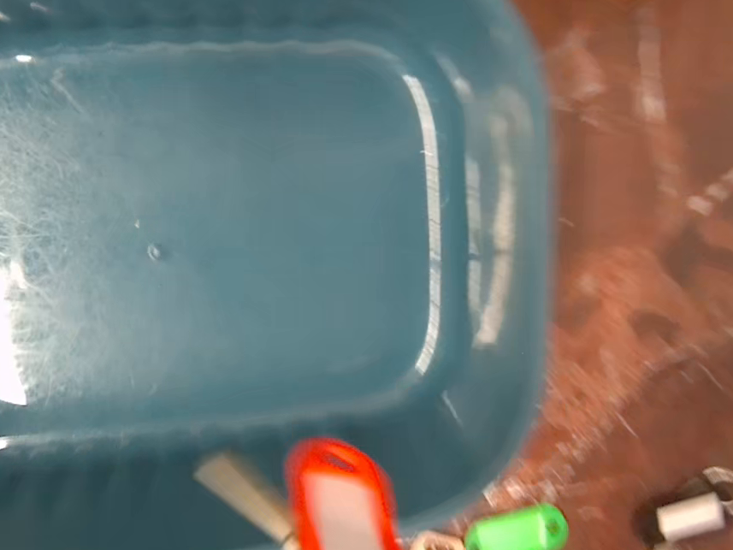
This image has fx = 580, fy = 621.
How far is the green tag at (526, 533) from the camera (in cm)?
27.3
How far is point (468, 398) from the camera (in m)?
0.216
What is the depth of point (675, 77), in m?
0.237
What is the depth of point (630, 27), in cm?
23.0
